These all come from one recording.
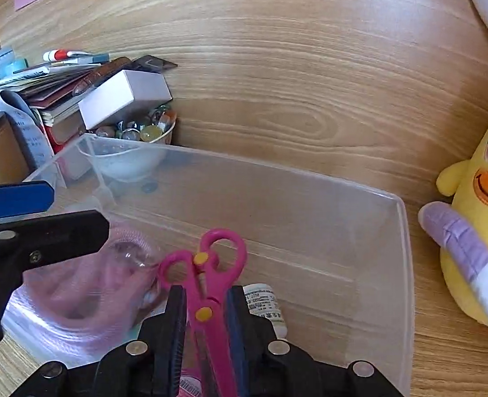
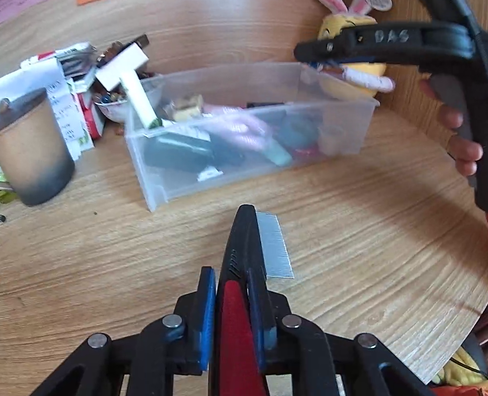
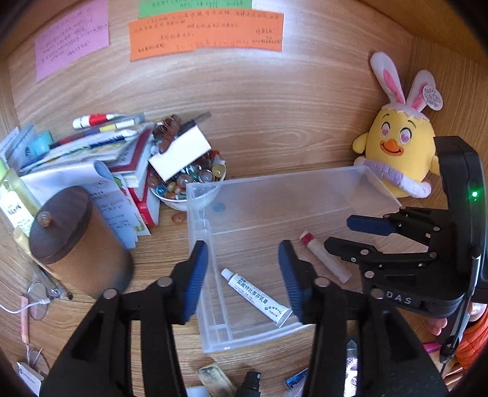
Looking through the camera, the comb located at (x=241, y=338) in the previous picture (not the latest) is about 7.9 centimeters away.
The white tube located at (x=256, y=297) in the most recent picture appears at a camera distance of 17.4 centimeters.
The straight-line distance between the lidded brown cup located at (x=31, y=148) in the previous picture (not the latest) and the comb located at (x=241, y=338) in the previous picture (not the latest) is 25.5 centimeters.
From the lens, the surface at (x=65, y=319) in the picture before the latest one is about 13.0 centimeters away.
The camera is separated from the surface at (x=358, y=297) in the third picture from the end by 18.6 centimeters.
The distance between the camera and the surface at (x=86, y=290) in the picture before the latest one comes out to 15.1 centimeters.
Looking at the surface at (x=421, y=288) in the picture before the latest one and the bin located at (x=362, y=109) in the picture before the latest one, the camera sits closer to the surface at (x=421, y=288) in the picture before the latest one.
